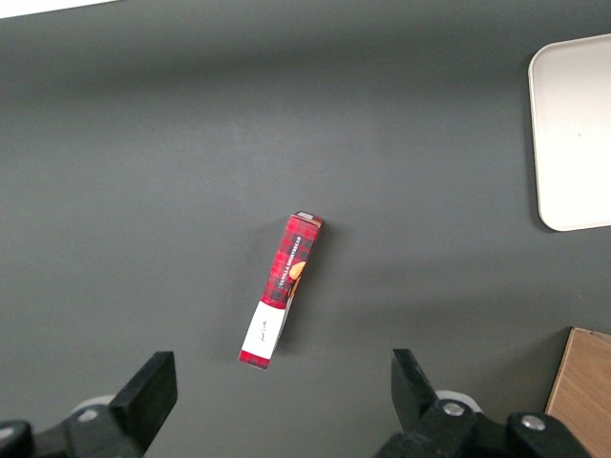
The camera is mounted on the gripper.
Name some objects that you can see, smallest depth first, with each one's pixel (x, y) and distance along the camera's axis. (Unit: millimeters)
- red plaid box: [302, 229]; 488 mm
- white plastic tray: [570, 81]; 532 mm

